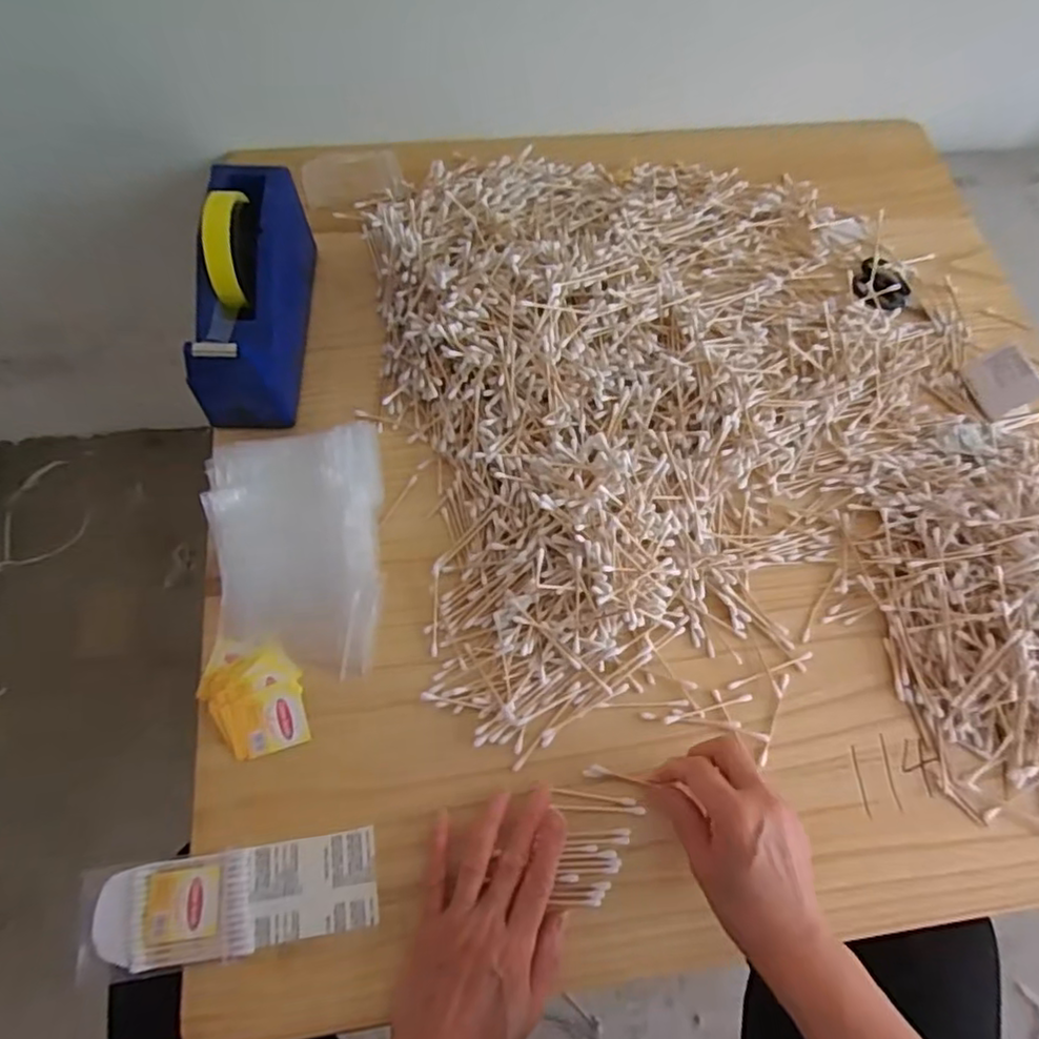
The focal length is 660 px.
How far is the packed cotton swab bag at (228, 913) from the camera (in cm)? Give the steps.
Endpoints: (79, 944), (377, 894)
True size: about 19.6 cm
Apparent size = sqrt((377 - 79)^2 + (944 - 894)^2) = 302 px
Distance from the camera = focal length * true size / apparent size = 660 * 19.6 / 302 = 42.8 cm
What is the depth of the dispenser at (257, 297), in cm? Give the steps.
Endpoints: (266, 166), (235, 428)
True size: about 21.9 cm
Apparent size = sqrt((266 - 235)^2 + (428 - 166)^2) = 264 px
Distance from the camera = focal length * true size / apparent size = 660 * 21.9 / 264 = 54.7 cm
